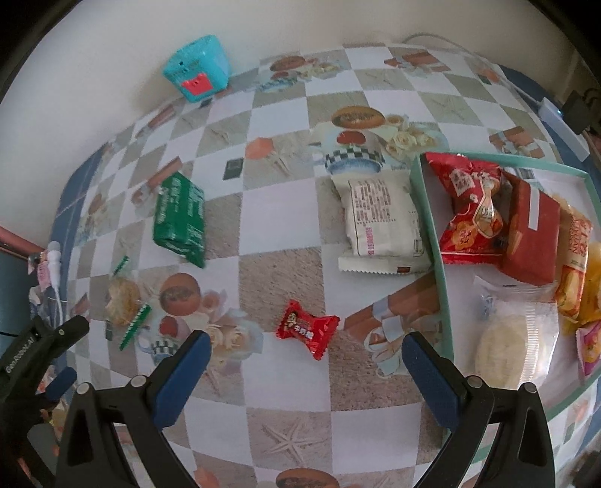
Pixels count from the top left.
Looking at this photo, what's the depth of the spot at (x=325, y=92)? Round it. Say it as you would aloud.
eight inches
What's the range from the camera to the spot at (x=307, y=359)? Round it. Say it as you would aloud.
six inches
Can you tell how far the spot at (x=152, y=175) is from the camera? Round it. Say it as you would aloud.
nine inches
distance camera the spot at (x=381, y=264)
Round it. Say it as you would aloud.
six inches
Measure the spot at (x=307, y=359) to the spot at (x=213, y=143), straight line. Round it. Say it as you would aloud.
ten inches
